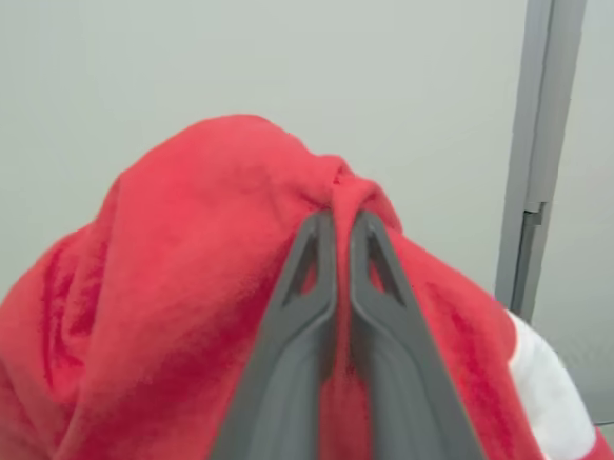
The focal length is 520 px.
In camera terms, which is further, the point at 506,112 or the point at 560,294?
the point at 560,294

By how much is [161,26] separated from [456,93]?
1.086 ft

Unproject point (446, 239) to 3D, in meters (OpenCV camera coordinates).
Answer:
(0.182, 0.014, 0.665)

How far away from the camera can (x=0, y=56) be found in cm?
53.6

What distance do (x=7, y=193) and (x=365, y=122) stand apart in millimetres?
411

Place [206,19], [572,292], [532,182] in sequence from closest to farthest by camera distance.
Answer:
1. [206,19]
2. [532,182]
3. [572,292]

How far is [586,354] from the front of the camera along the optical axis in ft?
2.533

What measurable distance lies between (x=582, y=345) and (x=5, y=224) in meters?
0.802

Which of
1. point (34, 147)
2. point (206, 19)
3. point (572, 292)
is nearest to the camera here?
point (206, 19)

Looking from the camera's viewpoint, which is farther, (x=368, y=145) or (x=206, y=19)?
(x=368, y=145)

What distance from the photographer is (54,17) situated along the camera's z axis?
523 millimetres

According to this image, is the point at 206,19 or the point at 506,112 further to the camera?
the point at 506,112

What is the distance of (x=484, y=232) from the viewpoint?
664 millimetres

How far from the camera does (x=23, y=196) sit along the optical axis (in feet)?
1.984

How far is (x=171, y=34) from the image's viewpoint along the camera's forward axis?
535mm

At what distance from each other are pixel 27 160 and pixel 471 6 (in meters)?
0.516

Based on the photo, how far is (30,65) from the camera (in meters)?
0.542

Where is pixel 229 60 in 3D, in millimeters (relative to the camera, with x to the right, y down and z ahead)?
(-83, -181, 551)

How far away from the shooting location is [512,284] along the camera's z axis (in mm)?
714

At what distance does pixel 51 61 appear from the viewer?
541 millimetres

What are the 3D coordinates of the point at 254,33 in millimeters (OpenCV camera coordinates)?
(-56, -208, 539)

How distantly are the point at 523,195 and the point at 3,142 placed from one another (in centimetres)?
61.6

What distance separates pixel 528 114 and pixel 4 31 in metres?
0.580
